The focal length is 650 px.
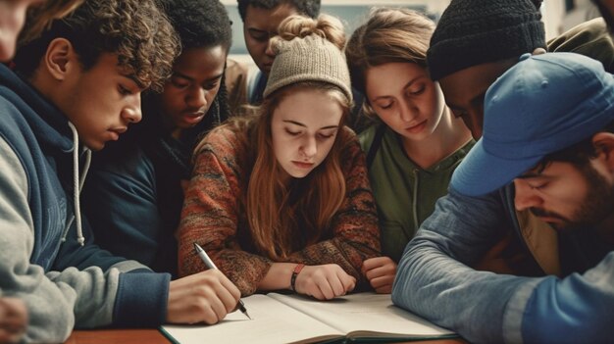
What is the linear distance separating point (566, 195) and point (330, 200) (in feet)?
1.88

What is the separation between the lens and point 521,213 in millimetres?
1115

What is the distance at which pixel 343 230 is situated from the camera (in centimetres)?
136

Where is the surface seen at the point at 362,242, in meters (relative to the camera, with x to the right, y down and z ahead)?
(0.11, 0.15, 1.34)

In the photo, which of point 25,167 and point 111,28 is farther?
point 111,28

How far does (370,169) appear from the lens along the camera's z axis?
4.86 ft

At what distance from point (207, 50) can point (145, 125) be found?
8.4 inches

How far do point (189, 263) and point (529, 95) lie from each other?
0.70 m

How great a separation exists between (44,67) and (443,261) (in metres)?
0.73

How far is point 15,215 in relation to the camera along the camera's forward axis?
0.84 meters

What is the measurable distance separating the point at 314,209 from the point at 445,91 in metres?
0.38

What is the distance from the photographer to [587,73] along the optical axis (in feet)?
2.88

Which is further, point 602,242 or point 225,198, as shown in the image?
point 225,198

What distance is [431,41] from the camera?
1283 mm

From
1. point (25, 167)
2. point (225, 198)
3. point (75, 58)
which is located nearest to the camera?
point (25, 167)

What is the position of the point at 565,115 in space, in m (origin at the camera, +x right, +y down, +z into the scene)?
(0.34, -0.08, 0.87)

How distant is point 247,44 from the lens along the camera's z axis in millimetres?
1862

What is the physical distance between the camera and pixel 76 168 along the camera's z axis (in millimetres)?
1114

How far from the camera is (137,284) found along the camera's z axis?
1015 mm

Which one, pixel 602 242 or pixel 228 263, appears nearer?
pixel 602 242

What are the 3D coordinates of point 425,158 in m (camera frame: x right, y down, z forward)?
(0.26, -0.03, 1.45)

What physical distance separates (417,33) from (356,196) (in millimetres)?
376

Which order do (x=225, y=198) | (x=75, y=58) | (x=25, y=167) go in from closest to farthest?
(x=25, y=167), (x=75, y=58), (x=225, y=198)
